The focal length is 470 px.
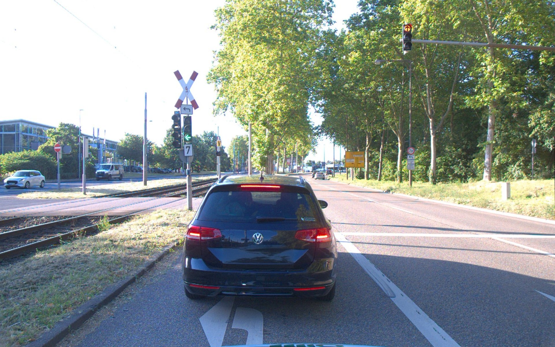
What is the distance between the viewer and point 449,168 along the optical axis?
51.3 m

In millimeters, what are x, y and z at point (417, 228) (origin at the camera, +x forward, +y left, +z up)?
(12956, -3757, -1531)

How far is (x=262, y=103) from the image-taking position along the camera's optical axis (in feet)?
134

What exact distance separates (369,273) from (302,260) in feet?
9.17

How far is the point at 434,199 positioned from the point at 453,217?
11.1m

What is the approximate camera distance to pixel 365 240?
10464 millimetres

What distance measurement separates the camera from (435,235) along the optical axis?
11.5 m

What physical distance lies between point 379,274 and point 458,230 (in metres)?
6.55

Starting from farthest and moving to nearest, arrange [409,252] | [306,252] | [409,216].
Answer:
[409,216]
[409,252]
[306,252]

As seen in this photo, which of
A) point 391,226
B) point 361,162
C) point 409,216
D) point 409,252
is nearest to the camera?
point 409,252

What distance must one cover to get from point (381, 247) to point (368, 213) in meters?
7.94

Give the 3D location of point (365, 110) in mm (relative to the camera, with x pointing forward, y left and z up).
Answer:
(63088, -11279, 7811)

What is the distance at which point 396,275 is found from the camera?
7.06 m

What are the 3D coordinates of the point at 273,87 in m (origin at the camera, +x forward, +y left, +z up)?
(34.47, 0.63, 5.84)

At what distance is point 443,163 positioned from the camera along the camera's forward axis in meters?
52.3

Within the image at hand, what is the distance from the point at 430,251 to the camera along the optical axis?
902cm

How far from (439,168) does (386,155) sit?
976 inches

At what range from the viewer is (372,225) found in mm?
13463

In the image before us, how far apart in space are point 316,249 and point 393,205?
59.5 ft

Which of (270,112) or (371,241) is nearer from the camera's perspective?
(371,241)

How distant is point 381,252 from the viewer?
29.5 feet

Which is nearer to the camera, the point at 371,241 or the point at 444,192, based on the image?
the point at 371,241

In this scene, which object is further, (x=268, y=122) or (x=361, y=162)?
(x=361, y=162)
